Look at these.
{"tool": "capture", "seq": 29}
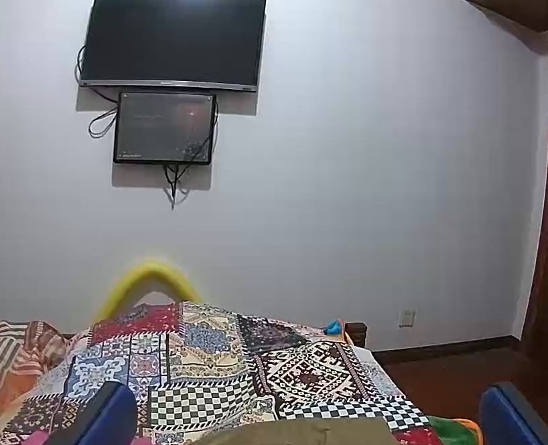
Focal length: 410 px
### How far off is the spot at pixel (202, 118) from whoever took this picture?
1.60m

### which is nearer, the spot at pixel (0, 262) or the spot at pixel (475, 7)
The spot at pixel (0, 262)

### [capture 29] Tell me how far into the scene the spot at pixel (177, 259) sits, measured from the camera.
1.73m

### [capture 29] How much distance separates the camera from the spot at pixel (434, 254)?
2.04m

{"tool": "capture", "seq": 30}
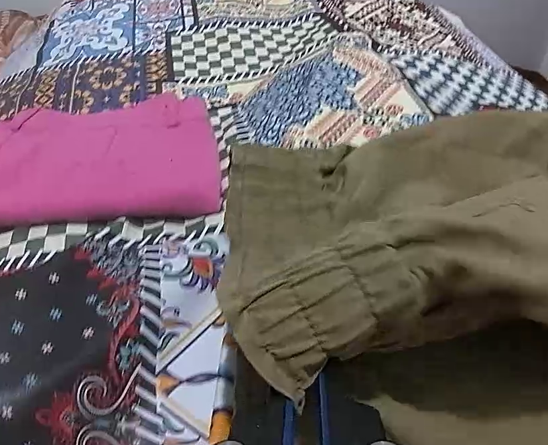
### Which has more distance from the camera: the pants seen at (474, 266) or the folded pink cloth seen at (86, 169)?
The folded pink cloth

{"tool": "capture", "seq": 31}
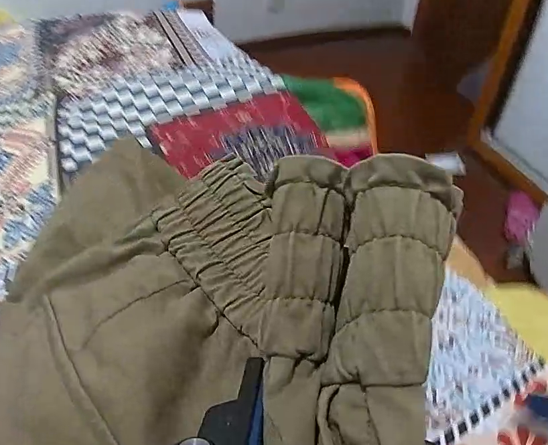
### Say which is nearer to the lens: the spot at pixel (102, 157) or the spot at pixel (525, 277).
The spot at pixel (102, 157)

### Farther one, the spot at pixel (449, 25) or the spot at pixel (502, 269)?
The spot at pixel (449, 25)

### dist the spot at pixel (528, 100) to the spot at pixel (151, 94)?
1.15m

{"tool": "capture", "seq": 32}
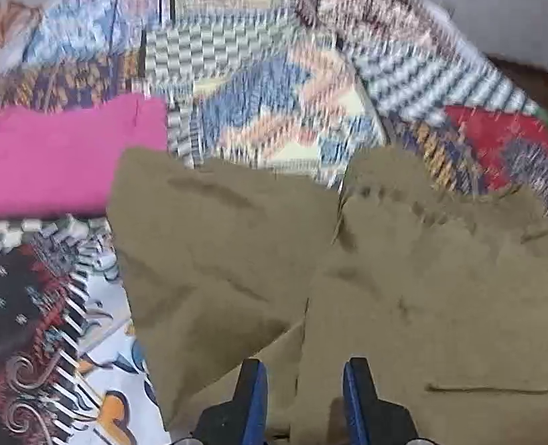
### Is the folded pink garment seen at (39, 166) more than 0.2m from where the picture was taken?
Yes

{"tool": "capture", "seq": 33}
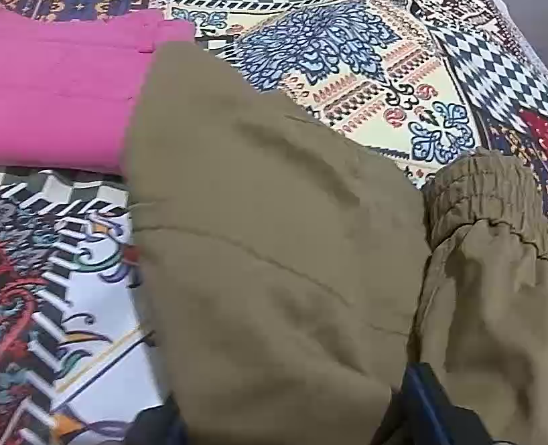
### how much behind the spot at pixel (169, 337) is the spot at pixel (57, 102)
0.09m

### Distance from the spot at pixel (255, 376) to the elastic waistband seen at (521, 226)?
0.13m

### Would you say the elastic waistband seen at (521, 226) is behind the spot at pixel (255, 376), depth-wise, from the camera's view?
Yes

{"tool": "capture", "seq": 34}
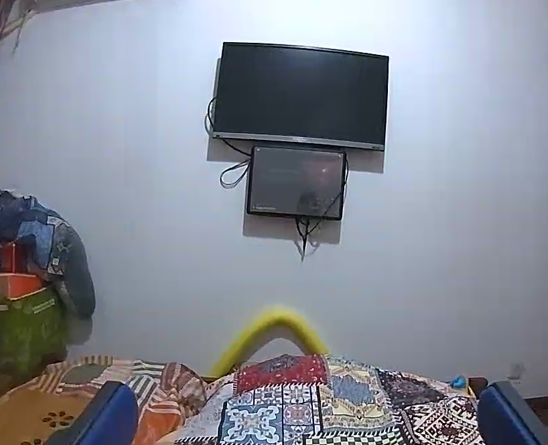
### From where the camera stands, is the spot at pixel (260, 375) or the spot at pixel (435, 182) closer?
The spot at pixel (260, 375)

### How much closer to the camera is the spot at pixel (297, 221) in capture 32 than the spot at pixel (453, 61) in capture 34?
1.51m

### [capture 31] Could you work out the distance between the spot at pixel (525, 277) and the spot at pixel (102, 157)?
1.07m

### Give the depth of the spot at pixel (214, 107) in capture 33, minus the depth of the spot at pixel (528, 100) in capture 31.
-0.92m

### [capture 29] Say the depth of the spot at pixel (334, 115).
1.80m

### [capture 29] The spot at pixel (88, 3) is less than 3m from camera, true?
Yes

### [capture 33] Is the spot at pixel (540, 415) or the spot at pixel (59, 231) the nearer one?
The spot at pixel (540, 415)

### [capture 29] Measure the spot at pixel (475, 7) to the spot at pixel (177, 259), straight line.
2.09m

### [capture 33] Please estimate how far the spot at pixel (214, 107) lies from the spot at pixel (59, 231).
0.09m

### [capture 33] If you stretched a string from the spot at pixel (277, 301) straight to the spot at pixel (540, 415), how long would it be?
0.09m

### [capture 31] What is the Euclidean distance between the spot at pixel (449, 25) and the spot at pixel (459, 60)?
0.20m

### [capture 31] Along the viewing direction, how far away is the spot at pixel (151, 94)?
0.43m

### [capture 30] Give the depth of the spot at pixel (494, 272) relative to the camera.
0.12m

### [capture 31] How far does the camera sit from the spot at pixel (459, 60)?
1.87m

